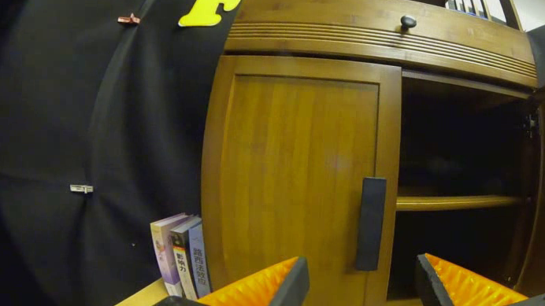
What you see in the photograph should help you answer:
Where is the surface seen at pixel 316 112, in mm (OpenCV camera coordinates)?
(61, -65, 344)

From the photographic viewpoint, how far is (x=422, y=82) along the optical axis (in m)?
0.334

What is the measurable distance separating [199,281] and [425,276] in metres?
0.552

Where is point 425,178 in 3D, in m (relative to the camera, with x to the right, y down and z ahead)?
(0.440, 0.091, 0.633)

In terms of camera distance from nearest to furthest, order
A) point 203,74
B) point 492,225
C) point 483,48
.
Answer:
1. point 483,48
2. point 492,225
3. point 203,74

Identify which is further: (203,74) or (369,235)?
(203,74)

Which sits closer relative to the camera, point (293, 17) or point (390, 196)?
point (390, 196)

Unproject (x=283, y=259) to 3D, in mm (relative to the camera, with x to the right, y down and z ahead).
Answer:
(5, 182, 355)

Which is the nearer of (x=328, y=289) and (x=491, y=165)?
(x=328, y=289)

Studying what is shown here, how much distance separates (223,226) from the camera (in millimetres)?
367

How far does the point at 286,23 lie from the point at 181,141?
0.604m

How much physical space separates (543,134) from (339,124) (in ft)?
1.183

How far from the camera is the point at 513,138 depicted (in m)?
0.320

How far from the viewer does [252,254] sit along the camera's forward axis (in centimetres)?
36.4

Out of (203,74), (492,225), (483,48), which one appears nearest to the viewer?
(483,48)

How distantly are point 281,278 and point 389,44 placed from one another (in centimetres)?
37.0

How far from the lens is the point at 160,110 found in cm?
83.4

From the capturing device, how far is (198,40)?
2.736 ft

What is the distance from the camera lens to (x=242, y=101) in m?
0.365

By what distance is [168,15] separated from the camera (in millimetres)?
843

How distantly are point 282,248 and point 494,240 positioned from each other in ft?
1.483

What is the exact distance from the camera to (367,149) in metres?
0.329

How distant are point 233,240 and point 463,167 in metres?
0.593
